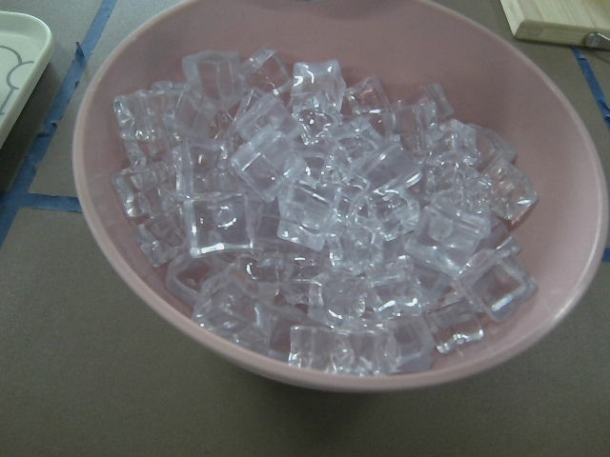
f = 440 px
Prompt: i need the depth for the spot at pixel (340, 148)
I need it in meters.
Response: About 0.215 meters.

Prompt: How far does the spot at pixel (38, 269) lie from the point of view of this shot in meters?
Response: About 0.229 meters.

Prompt: how about the spot at pixel (74, 236), is it farther than 0.1 meters from the camera
Response: Yes.

Prompt: Which is at a greater distance from the camera, the spot at pixel (404, 97) or the spot at pixel (210, 69)?
Response: The spot at pixel (404, 97).

Prompt: What's the range from the camera to the spot at pixel (206, 245) in meters?
Response: About 0.178 meters.

Prompt: From this vantage point, how far off is the spot at pixel (405, 101) in meters?
Response: About 0.245 meters.

